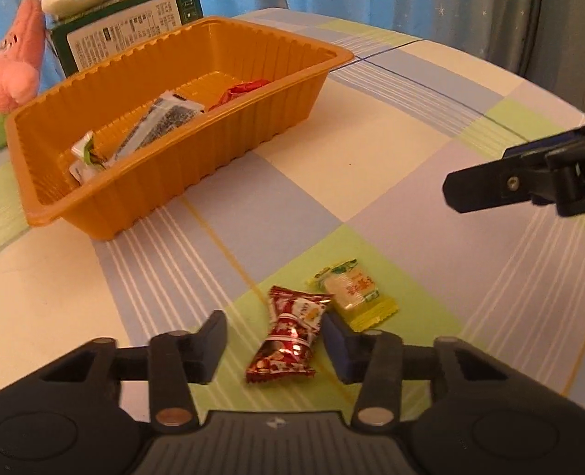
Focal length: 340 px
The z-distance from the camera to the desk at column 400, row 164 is 25 cm.
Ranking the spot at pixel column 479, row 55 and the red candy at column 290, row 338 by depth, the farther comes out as the spot at pixel column 479, row 55.
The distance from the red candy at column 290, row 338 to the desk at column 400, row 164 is 17 cm.
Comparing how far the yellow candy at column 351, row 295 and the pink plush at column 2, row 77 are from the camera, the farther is the pink plush.
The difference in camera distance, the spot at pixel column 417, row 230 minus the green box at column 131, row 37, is -14 cm.
